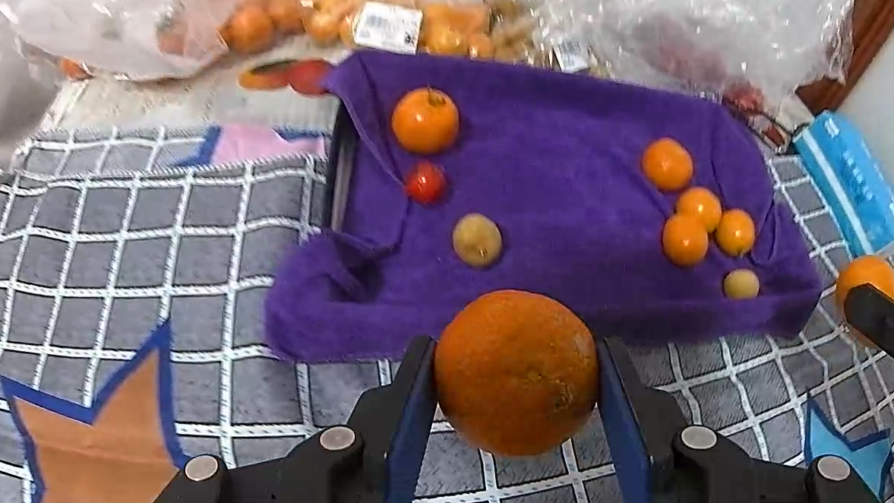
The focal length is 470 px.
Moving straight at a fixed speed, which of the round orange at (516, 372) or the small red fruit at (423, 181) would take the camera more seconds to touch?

the small red fruit

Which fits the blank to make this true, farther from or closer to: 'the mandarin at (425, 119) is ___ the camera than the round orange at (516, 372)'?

farther from

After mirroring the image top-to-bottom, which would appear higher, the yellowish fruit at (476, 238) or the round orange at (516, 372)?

the round orange

